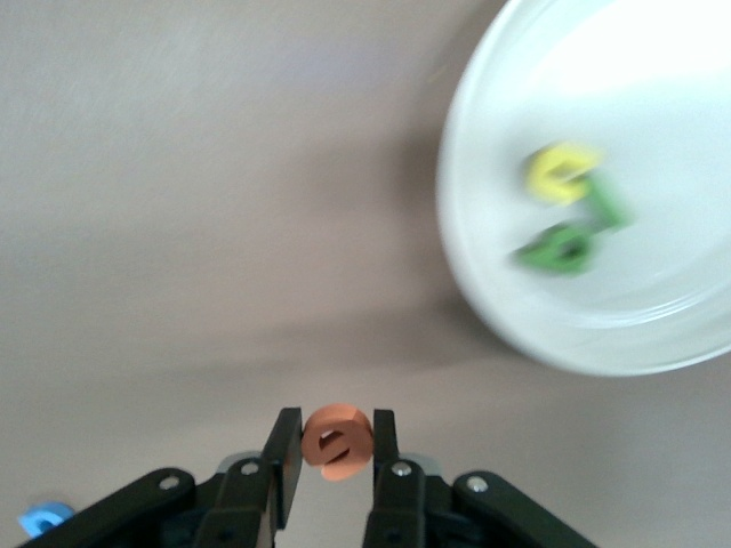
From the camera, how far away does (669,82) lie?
0.192 meters

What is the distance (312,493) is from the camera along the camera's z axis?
0.272 m

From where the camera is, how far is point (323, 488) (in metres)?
0.270

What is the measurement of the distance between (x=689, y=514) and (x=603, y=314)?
16.9cm

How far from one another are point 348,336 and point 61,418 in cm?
17.1

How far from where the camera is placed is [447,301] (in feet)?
0.752

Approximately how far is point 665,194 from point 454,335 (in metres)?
0.122

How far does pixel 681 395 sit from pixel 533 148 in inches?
6.85

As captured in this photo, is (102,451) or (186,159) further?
(102,451)

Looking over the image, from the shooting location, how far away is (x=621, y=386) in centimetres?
25.0

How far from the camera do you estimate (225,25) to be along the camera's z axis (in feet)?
0.601

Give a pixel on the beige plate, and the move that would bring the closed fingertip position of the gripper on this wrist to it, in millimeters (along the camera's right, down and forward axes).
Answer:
[685,331], offset (172, -31, 59)

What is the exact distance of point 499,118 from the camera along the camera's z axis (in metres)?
0.191

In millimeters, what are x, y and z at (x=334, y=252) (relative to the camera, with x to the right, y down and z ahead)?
(-17, -11, 218)

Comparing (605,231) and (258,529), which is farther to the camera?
(605,231)

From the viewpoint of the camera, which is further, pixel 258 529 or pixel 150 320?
pixel 150 320

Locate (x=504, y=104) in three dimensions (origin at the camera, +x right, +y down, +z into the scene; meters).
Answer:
(0.058, -0.074, 0.189)

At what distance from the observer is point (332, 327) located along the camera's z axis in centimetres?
23.2
